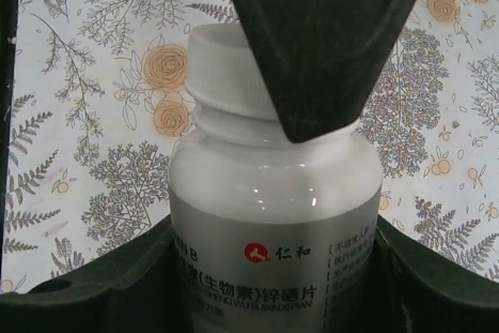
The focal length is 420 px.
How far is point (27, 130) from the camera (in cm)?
30.1
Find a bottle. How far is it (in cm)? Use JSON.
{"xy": [275, 214], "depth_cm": 7.8}
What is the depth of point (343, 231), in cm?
8.4
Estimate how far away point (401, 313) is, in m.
0.084
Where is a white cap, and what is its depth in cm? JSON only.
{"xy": [225, 80], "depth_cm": 7.6}
